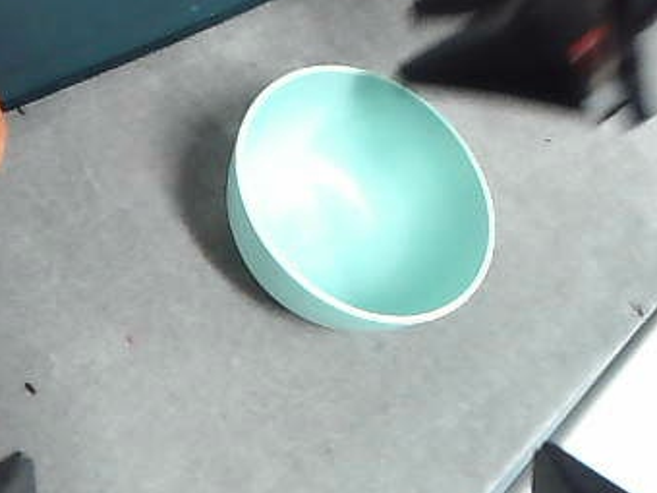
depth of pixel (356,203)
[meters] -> 0.429 meters
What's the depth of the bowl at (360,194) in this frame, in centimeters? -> 42.9 centimeters
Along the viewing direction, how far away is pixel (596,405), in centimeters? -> 43.9 centimeters
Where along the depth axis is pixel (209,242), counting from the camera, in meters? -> 0.384 meters
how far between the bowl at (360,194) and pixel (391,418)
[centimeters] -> 11.0 centimeters
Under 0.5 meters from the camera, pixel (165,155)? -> yes
